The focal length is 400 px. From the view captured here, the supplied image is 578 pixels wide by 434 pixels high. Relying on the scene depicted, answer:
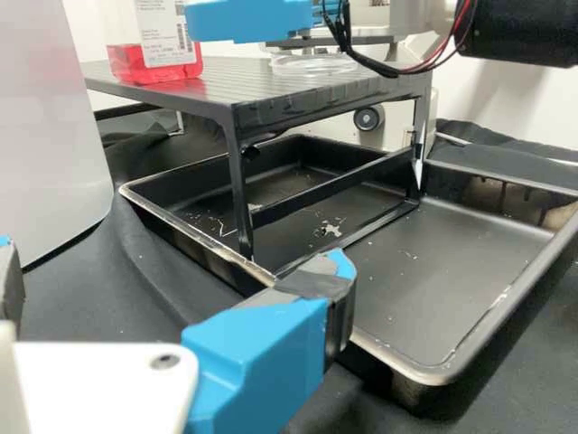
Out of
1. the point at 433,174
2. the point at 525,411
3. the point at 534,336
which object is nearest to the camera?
the point at 525,411

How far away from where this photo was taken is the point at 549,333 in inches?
11.00

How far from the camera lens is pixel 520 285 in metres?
0.253

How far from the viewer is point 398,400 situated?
0.746 feet

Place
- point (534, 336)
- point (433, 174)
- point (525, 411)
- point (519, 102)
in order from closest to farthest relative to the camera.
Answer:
point (525, 411), point (534, 336), point (433, 174), point (519, 102)

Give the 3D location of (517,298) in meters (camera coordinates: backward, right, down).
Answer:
(-0.243, 0.137, 0.048)

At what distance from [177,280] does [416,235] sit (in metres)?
0.234

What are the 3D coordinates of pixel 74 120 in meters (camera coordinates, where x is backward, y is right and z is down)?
(-0.401, -0.208, -0.096)

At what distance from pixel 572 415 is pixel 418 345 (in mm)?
87

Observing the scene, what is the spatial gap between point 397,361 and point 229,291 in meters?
0.167

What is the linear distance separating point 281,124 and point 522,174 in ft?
1.272

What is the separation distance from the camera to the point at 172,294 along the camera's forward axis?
0.977 feet

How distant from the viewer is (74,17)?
867mm

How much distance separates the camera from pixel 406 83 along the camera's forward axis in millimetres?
375

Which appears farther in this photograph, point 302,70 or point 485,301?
point 302,70

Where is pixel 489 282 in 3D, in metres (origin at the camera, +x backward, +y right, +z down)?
(-0.333, 0.166, 0.052)

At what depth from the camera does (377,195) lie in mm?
497

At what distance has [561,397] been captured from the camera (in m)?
0.234

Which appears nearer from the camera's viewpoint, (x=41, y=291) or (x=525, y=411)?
(x=525, y=411)

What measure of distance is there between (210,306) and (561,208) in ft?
1.086

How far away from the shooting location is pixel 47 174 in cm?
38.6

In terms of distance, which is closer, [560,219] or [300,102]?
[300,102]

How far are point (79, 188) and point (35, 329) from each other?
16.0 centimetres
